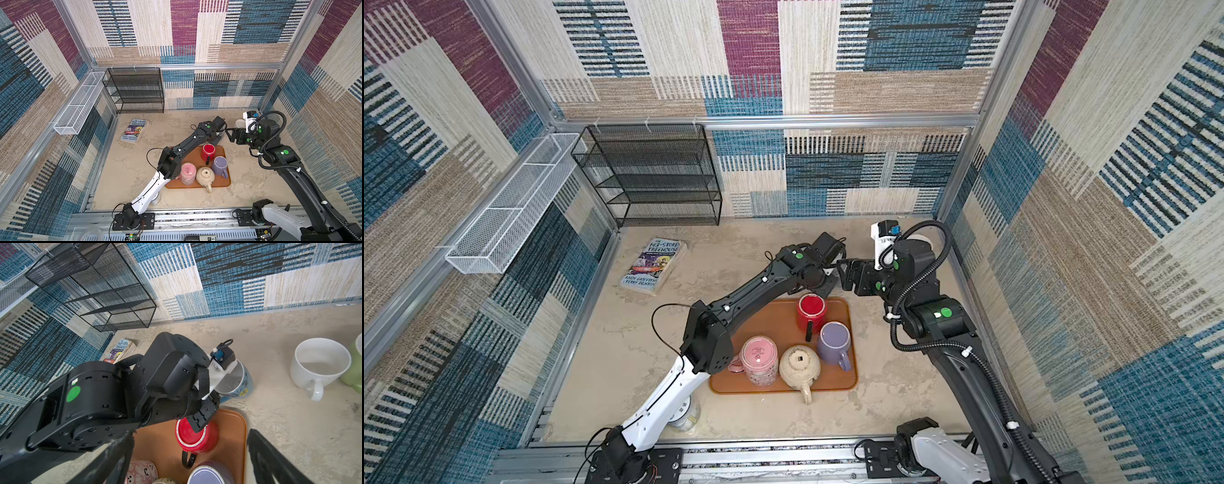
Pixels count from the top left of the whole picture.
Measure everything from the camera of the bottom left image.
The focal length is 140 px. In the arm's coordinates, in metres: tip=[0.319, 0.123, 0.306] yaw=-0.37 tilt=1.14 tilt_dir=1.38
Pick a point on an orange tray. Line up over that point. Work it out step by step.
Orange tray: at (230, 431)
Spot straight below the gripper: (234, 458)
Gap right in the image ≈ 0.001 m
Gap up in the image ≈ 0.054 m
Image right, in the arm's axes = (cos(yaw), sin(yaw)) = (cos(-0.37), sin(-0.37)) = (0.932, -0.362)
Image up, in the arm's axes = (-sin(yaw), cos(yaw)) = (0.362, 0.932)
Move = gap right × image right + gap up × image up = 0.001 × (0.932, -0.362) + 0.054 × (0.362, 0.932) = (0.020, 0.050) m
Goal = tip + move = (0.319, 0.123) + (0.020, 0.050) = (0.339, 0.173) m
Length of the move = √(0.020² + 0.050²) = 0.054 m
Lined up to begin with (within 0.02 m)? 0.054 ≥ 0.02, so no
